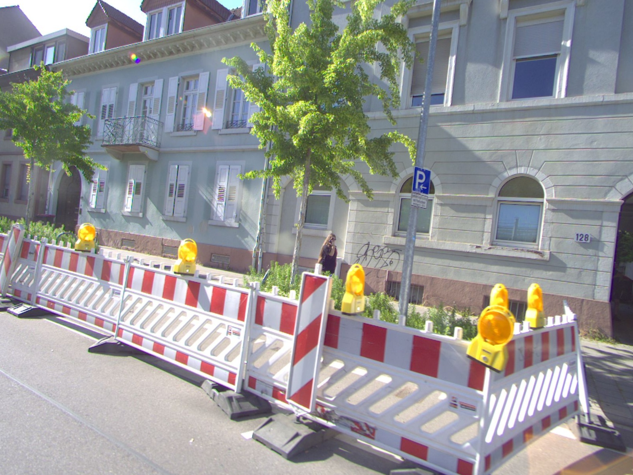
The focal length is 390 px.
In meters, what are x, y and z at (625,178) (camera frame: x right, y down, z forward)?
(6.72, -1.23, 8.30)

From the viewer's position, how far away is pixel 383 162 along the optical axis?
704 cm

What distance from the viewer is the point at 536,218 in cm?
941

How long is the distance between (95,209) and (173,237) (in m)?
5.56

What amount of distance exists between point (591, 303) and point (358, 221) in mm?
6076

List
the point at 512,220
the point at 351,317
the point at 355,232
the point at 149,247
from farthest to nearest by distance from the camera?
the point at 149,247
the point at 355,232
the point at 512,220
the point at 351,317

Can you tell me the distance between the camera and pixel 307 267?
1258 cm

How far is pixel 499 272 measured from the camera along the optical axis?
946 cm

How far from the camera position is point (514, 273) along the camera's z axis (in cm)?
930

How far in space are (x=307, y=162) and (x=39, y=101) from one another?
10803 millimetres

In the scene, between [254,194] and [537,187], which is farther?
[254,194]

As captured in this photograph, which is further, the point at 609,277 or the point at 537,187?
the point at 537,187

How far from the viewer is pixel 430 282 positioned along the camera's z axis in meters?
10.3

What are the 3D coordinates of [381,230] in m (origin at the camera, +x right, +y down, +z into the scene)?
(1.89, -0.19, 11.16)

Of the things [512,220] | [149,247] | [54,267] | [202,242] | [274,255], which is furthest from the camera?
[149,247]

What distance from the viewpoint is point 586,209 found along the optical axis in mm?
8610

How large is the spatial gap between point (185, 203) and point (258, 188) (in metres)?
3.63

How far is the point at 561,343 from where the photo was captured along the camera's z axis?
3.63m

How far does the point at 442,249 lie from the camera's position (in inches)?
401

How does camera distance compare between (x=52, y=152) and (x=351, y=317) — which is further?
(x=52, y=152)

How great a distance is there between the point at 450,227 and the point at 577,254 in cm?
288

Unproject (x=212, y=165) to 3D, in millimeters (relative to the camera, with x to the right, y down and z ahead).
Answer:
(-3925, -2597, 14945)

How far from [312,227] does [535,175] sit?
6.56 meters
